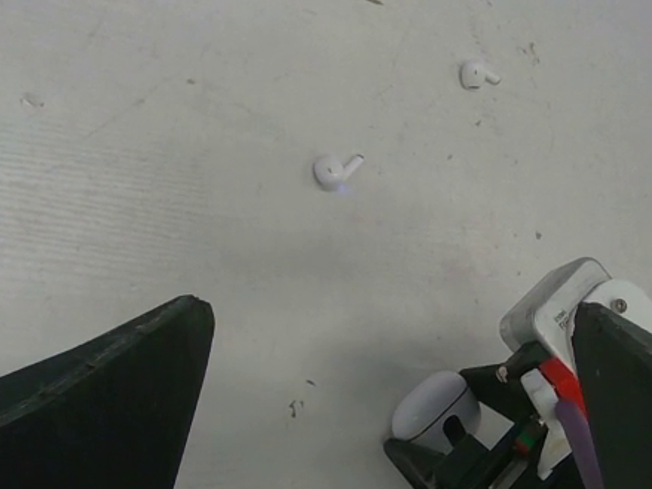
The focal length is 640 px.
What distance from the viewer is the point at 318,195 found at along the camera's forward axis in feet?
1.175

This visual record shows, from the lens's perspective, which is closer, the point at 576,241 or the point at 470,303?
the point at 470,303

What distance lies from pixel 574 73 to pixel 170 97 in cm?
28.8

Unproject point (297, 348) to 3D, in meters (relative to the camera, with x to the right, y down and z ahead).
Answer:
(-0.013, 0.055, 0.346)

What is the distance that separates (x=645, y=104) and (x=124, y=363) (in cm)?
48.5

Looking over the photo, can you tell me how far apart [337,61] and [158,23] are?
0.098m

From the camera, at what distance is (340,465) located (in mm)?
352

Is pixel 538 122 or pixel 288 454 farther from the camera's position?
pixel 538 122

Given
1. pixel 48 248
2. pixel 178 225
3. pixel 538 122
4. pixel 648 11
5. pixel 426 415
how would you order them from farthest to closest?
pixel 648 11 > pixel 538 122 > pixel 426 415 > pixel 178 225 > pixel 48 248

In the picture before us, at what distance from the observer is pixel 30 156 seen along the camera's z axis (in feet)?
0.993

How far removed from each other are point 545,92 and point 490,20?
0.211 ft

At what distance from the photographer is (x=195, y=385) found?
147mm

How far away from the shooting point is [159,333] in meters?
0.126

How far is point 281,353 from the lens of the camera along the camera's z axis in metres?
0.343

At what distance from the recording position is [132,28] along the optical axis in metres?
0.325

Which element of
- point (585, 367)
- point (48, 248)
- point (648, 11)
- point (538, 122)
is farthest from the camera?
point (648, 11)

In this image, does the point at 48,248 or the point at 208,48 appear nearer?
the point at 48,248

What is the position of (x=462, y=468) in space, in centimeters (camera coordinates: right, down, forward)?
(5.4, 8.9, 24.9)

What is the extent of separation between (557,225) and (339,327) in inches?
7.11

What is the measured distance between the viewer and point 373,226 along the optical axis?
0.371m

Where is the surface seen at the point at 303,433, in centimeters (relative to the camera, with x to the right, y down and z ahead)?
(-1.0, 10.0, 34.5)

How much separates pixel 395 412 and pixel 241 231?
0.429ft

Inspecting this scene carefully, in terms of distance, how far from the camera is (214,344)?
0.329 m
